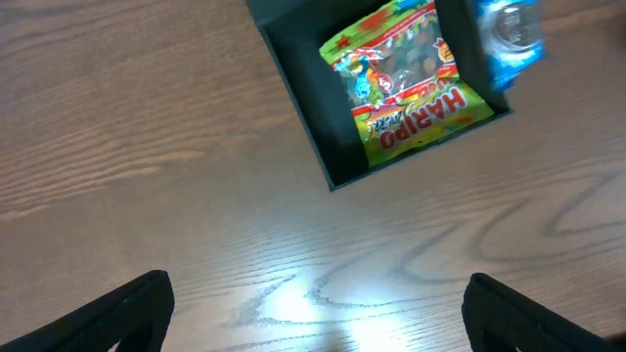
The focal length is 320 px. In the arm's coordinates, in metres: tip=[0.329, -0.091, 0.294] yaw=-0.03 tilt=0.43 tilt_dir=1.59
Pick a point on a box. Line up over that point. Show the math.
Box: at (298, 23)
Where the gripper would land: (319, 196)
Gap right in the image ≈ -0.025 m
Gap up in the image ≈ 0.189 m
Image right, in the arm's axes = (cos(yaw), sin(yaw)) = (cos(-0.03), sin(-0.03)) = (1.000, -0.030)
Image up, in the arm's axes = (-sin(yaw), cos(yaw)) = (0.030, 1.000)
Move = gap right · image right + gap up · image up = -0.025 · (1.000, -0.030) + 0.189 · (0.030, 1.000) = (-0.019, 0.190) m
Goal = tip + move = (0.329, -0.091) + (-0.019, 0.190) = (0.310, 0.099) m
Distance to move = √((-0.019)² + 0.190²) = 0.191 m
Lined up before the move (within 0.02 m)? 0.191 ≥ 0.02, so no
